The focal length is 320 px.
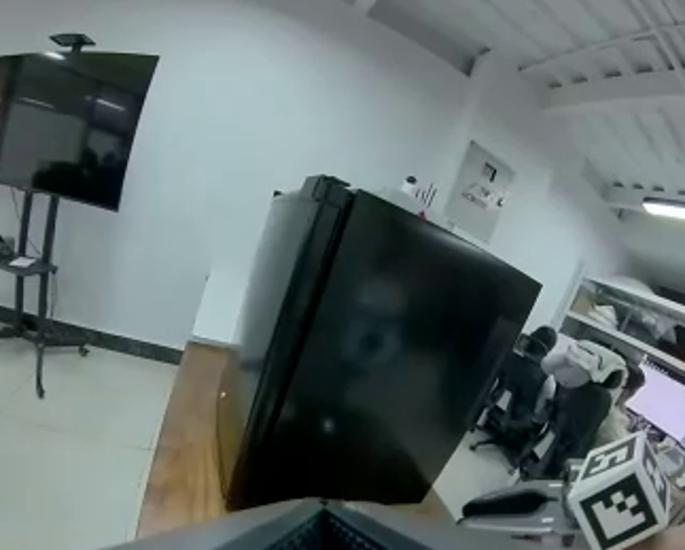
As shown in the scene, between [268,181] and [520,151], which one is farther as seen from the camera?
[520,151]

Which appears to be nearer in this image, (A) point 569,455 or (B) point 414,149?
(A) point 569,455

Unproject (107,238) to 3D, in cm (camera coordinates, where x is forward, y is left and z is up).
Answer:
(173.9, 145.2, 28.6)

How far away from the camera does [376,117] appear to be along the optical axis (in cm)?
212.6

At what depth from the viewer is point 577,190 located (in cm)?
288.8

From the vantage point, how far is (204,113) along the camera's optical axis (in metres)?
1.81

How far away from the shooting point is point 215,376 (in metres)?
0.76

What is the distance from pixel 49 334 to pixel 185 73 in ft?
6.00

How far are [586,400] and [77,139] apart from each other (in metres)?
2.77

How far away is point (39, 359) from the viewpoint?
1249mm

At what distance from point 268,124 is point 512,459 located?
3208 mm

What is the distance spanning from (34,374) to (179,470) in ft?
5.50

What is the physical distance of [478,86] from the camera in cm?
218.2

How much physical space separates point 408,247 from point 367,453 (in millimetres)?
307

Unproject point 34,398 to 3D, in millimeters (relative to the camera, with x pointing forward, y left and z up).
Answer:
(1117, 1551, -544)

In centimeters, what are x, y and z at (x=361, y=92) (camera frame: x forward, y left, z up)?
(207.0, -13.8, 120.7)

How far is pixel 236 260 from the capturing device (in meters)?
2.02

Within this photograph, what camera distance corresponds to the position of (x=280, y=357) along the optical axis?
35.9cm

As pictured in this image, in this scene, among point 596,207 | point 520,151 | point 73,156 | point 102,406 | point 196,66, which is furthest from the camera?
point 596,207

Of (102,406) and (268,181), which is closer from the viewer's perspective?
(102,406)

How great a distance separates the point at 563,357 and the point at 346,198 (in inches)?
68.60

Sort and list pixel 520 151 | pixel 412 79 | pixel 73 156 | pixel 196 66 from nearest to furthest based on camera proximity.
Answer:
pixel 73 156 → pixel 196 66 → pixel 412 79 → pixel 520 151

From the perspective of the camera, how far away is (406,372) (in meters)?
0.42
